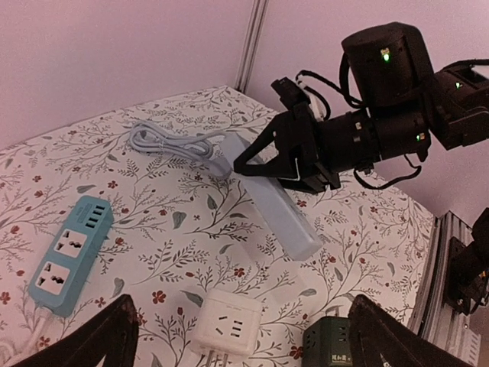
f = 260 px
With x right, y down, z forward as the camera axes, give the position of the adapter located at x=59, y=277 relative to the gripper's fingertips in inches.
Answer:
(-7.7, 2.1, 5.0)
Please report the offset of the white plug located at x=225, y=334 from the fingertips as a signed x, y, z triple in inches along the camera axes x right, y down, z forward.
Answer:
(-0.6, 3.2, 4.2)
